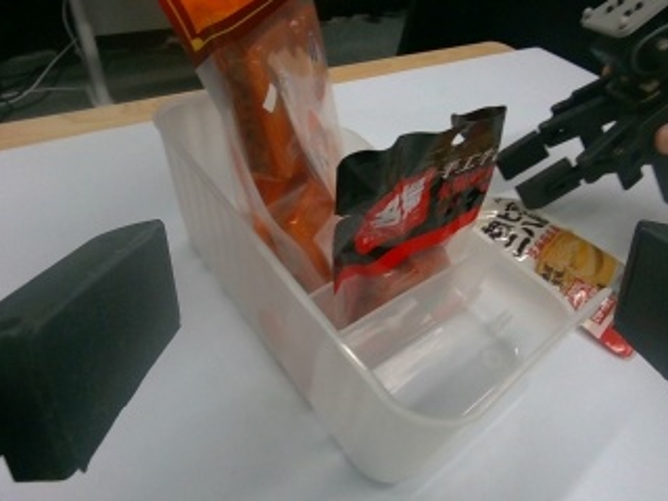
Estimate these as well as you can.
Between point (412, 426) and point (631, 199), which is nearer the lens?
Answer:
point (412, 426)
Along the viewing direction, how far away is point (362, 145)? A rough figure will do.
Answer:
roughly 13 in
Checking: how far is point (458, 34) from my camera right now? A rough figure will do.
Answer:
roughly 58 in
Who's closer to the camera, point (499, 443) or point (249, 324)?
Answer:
point (499, 443)
